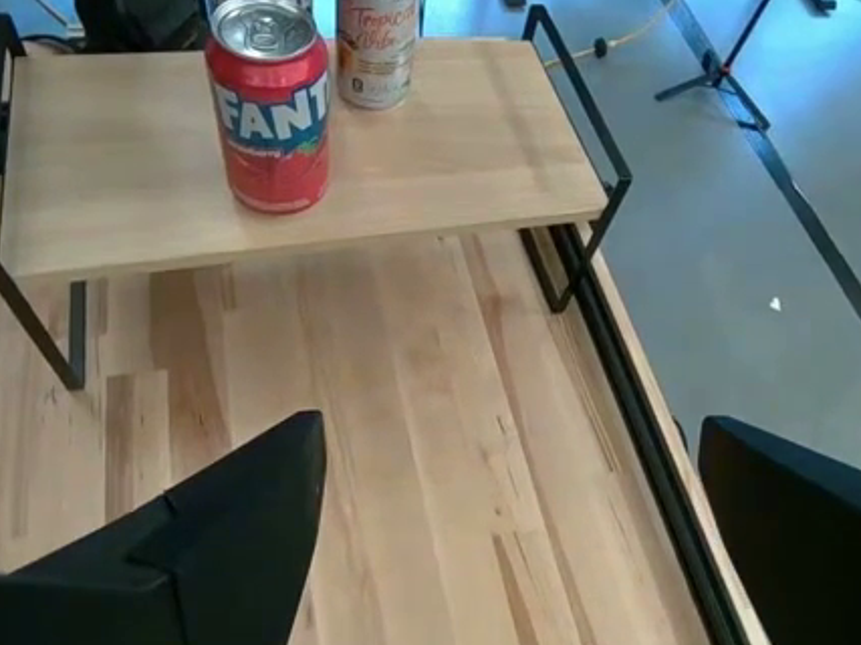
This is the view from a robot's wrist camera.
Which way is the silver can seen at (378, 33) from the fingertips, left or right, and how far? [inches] left by 2.9
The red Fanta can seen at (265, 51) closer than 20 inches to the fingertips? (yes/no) Yes.
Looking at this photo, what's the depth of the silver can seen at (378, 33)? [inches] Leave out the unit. 17.4
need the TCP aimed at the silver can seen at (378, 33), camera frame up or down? up
